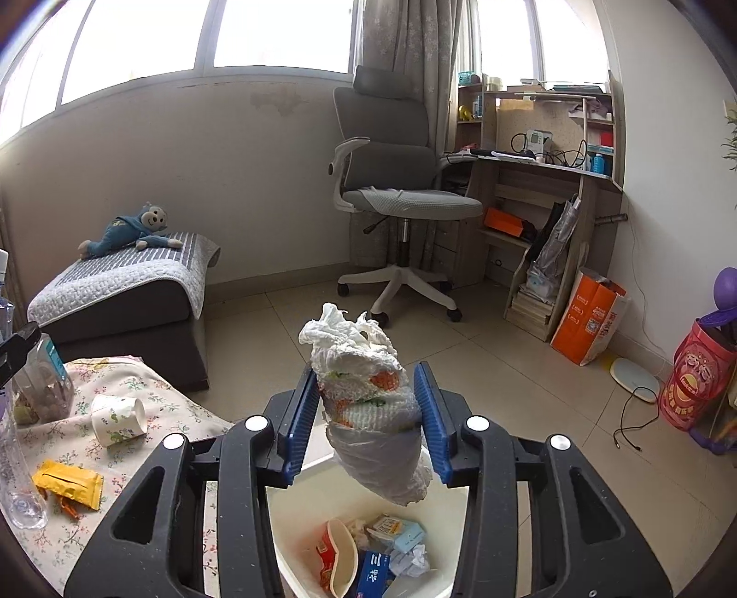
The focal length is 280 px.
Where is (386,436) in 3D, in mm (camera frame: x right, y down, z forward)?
(6, 48, 93)

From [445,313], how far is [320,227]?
2.375 feet

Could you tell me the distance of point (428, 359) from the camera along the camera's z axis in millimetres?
923

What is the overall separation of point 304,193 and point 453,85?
1054 mm

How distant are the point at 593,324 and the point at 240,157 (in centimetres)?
156.1

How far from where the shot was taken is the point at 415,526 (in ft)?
1.112

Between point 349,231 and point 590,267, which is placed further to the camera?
point 349,231

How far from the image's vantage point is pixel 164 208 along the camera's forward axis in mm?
932

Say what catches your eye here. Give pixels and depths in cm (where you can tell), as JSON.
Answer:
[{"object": "orange bag", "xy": [590, 317], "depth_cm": 81.1}, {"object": "white trash bin", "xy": [295, 520], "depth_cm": 28.9}, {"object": "office chair", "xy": [392, 198], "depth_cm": 85.9}, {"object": "yellow wrapper", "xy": [69, 483]}, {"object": "plush monkey", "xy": [129, 230], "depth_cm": 67.8}, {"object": "crumpled white tissue wad", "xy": [369, 391], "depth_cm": 9.7}]

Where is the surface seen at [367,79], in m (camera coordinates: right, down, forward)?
(-0.004, -1.040, 1.042)

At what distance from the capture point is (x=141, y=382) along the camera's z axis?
1.237 ft

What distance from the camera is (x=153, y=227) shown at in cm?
73.7

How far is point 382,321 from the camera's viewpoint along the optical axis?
1.087 meters

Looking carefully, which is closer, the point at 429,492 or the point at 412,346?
the point at 429,492

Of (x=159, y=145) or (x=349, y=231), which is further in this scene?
(x=349, y=231)

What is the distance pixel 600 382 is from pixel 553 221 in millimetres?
642

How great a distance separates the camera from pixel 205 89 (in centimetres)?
80.0

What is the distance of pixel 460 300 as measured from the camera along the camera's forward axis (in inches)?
52.97
